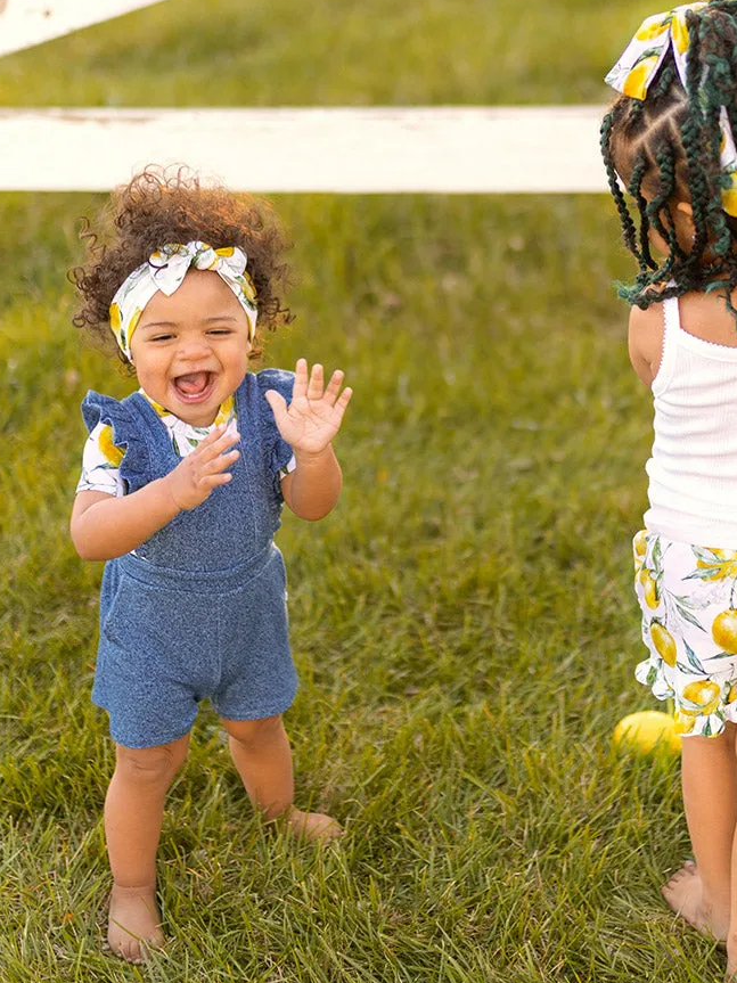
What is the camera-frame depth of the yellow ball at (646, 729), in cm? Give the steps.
Edges: (612, 734), (680, 732)
Actual size parallel to the image plane: about 15.1 cm
Size in the image = sqrt((680 - 612)^2 + (734 - 732)^2) = 68 px
Focal length: about 1360 px
Distance = focal length * actual size / size in the image = 1360 * 15.1 / 68 = 302.0 cm
